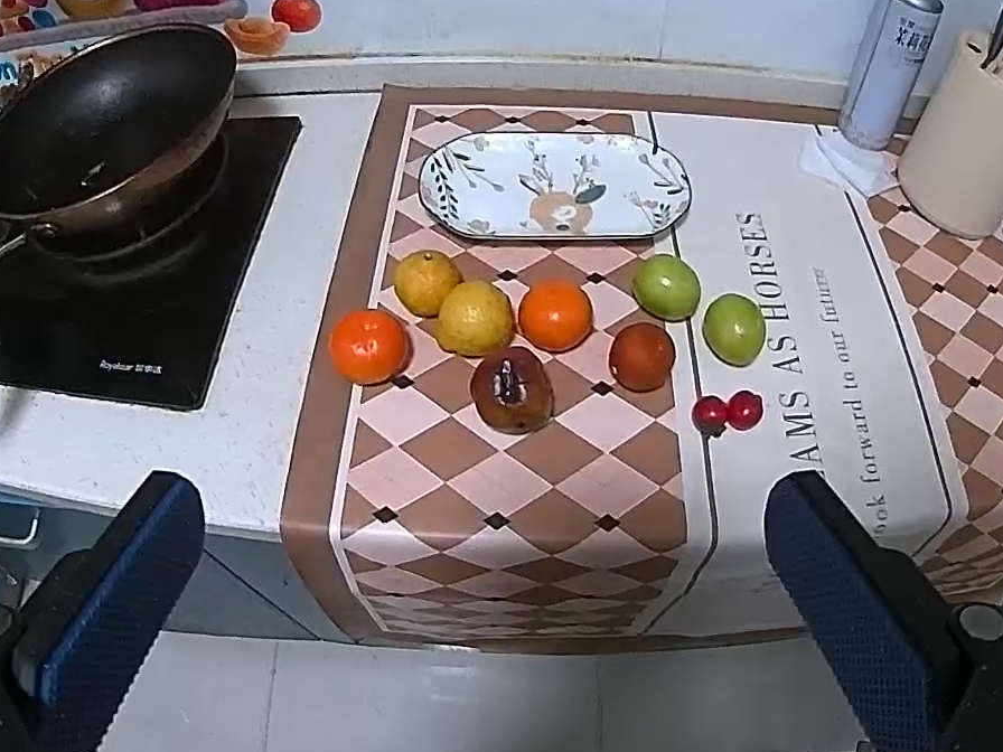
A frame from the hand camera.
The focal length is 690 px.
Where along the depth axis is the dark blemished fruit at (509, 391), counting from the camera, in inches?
Roughly 19.2 in from the viewpoint.
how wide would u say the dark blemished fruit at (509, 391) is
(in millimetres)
That'd be about 56 mm.
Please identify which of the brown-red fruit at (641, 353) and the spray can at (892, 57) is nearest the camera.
The brown-red fruit, it seems.
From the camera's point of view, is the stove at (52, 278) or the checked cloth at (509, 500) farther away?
The stove sits farther back.
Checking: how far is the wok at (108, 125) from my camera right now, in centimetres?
68.5 cm.
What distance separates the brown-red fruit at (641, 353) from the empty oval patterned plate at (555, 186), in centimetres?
Approximately 23.5 cm.
